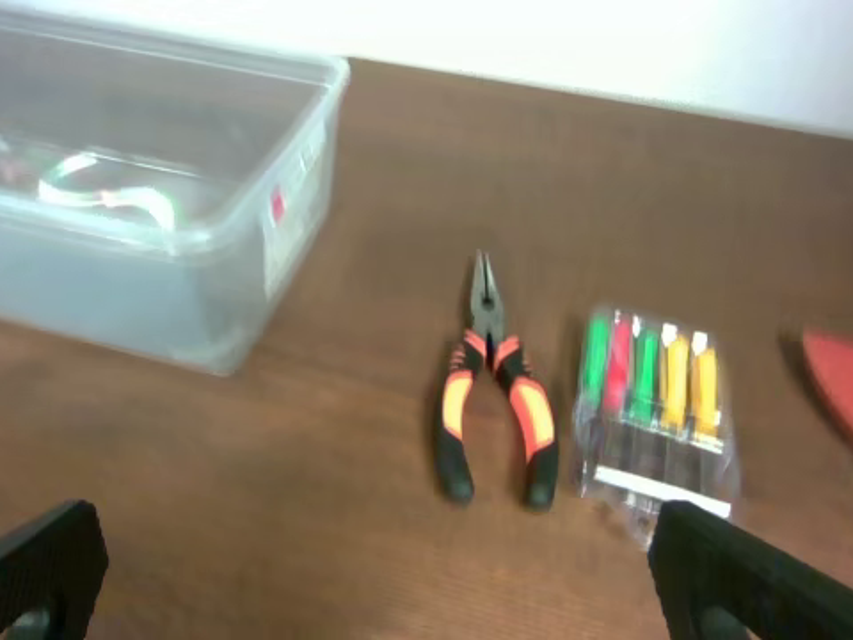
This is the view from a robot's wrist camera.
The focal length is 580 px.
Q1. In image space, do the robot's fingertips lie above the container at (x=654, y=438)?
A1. no

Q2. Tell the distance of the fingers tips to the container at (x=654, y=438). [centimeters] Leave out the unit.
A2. 22.4

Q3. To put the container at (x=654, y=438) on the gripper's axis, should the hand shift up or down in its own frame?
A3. down

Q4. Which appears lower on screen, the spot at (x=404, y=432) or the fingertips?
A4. the fingertips

